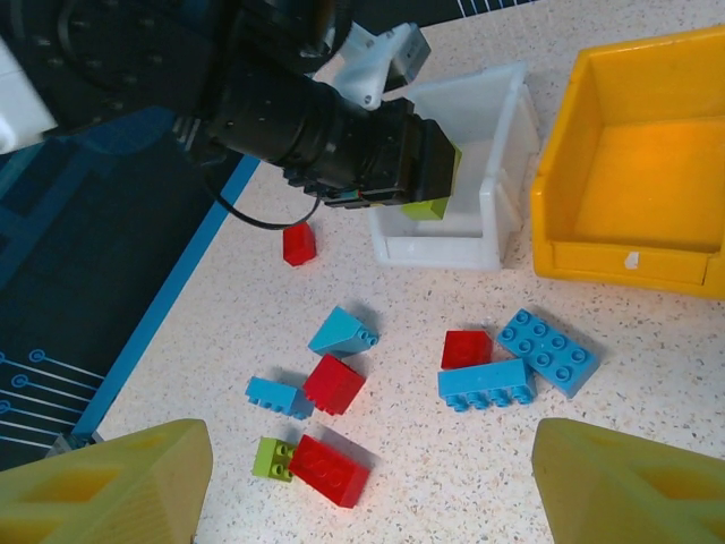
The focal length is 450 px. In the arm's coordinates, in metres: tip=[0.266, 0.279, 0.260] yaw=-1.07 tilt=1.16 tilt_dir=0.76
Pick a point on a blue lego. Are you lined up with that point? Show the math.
Blue lego: at (557, 357)
Where the gripper would land if lowered straight down: (579, 542)
Error right in the picture ≈ 0.018 m (measured in the arm's xy plane; from this camera angle, the point appears left of the landing spot)
Error up in the picture ≈ 0.109 m
Picture right, in the arm's axes = (cos(yaw), sin(yaw)) = (cos(-1.07), sin(-1.07)) = (0.480, -0.877)
Picture up, in the arm's axes = (-sin(yaw), cos(yaw)) = (0.877, 0.480)
Move = error right × picture right + error up × picture up = 0.018 × (0.480, -0.877) + 0.109 × (0.877, 0.480) = (0.104, 0.037) m
New position = tip + move = (0.266, 0.279) + (0.104, 0.037) = (0.370, 0.316) m
Length of the move = √(0.104² + 0.037²) = 0.110 m
Lined up (within 0.02 m)? 0.110 ≥ 0.02, so no
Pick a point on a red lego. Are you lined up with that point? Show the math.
Red lego: at (333, 384)
Where the gripper would land if lowered straight down: (579, 542)
Error right in the picture ≈ -0.161 m
Error up in the picture ≈ 0.123 m
Picture right, in the arm's axes = (cos(yaw), sin(yaw)) = (cos(-1.07), sin(-1.07)) = (0.480, -0.877)
Picture up, in the arm's axes = (-sin(yaw), cos(yaw)) = (0.877, 0.480)
Move = error right × picture right + error up × picture up = -0.161 × (0.480, -0.877) + 0.123 × (0.877, 0.480) = (0.031, 0.200) m
New position = tip + move = (0.266, 0.279) + (0.031, 0.200) = (0.297, 0.479) m
Length of the move = √(0.031² + 0.200²) = 0.202 m
Lined up (within 0.02 m)? 0.202 ≥ 0.02, so no
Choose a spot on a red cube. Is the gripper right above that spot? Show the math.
Red cube: at (298, 238)
Where the gripper would land if lowered straight down: (579, 542)
Error right in the picture ≈ -0.219 m
Error up in the picture ≈ 0.315 m
Picture right, in the arm's axes = (cos(yaw), sin(yaw)) = (cos(-1.07), sin(-1.07)) = (0.480, -0.877)
Picture up, in the arm's axes = (-sin(yaw), cos(yaw)) = (0.877, 0.480)
Move = error right × picture right + error up × picture up = -0.219 × (0.480, -0.877) + 0.315 × (0.877, 0.480) = (0.171, 0.343) m
New position = tip + move = (0.266, 0.279) + (0.171, 0.343) = (0.437, 0.622) m
Length of the move = √(0.171² + 0.343²) = 0.383 m
Lined up (within 0.02 m)? 0.383 ≥ 0.02, so no
